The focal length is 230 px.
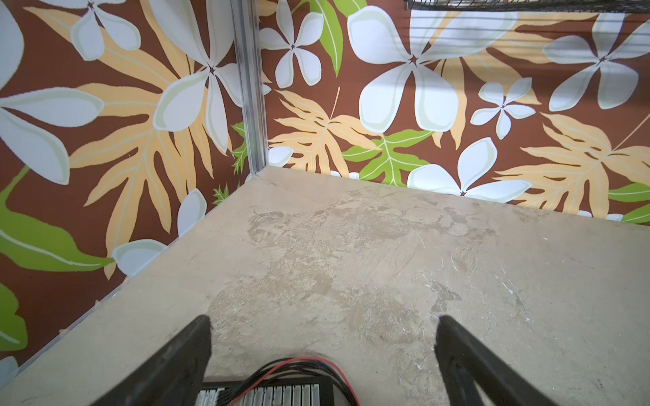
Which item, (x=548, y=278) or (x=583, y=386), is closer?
(x=583, y=386)

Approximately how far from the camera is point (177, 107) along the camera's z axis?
13.44 inches

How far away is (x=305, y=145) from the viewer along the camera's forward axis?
0.54m

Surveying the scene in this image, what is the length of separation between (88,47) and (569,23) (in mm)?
621

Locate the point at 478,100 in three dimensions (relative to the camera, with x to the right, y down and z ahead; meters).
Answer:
(0.279, -0.169, 0.411)

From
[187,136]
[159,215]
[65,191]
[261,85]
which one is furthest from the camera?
[261,85]

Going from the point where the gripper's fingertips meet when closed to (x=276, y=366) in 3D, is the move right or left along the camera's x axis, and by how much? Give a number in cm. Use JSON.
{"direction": "left", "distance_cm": 3.6}

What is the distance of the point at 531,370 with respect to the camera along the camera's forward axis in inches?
7.87

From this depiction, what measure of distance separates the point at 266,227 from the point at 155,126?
0.654ft

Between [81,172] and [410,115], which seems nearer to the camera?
[81,172]

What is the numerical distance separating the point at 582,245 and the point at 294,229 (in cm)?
43.7

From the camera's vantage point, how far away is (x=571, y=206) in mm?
448

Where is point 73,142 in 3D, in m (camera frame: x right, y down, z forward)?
(-0.255, -0.055, 0.232)

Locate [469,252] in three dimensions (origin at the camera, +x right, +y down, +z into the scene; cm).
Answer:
(20.5, 6.8, 32.2)

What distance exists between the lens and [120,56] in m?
0.26

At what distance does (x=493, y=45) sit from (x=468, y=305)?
38.5cm

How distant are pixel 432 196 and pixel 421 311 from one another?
260mm

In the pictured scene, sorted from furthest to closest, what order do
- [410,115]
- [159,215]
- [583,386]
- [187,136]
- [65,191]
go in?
1. [410,115]
2. [187,136]
3. [159,215]
4. [65,191]
5. [583,386]

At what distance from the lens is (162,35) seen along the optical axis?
0.30 meters

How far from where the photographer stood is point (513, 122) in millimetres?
412

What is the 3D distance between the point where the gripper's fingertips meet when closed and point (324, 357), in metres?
0.13

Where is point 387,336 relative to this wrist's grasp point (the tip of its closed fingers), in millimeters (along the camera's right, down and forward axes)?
(61, 72, 124)

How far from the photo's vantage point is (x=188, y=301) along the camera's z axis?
0.794ft

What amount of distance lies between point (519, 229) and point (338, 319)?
0.34 metres

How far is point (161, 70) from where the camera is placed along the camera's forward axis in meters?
0.31

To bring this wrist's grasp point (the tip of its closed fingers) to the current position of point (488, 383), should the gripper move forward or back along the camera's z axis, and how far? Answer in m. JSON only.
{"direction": "back", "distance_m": 0.029}

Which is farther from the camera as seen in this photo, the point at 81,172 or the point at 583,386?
the point at 81,172
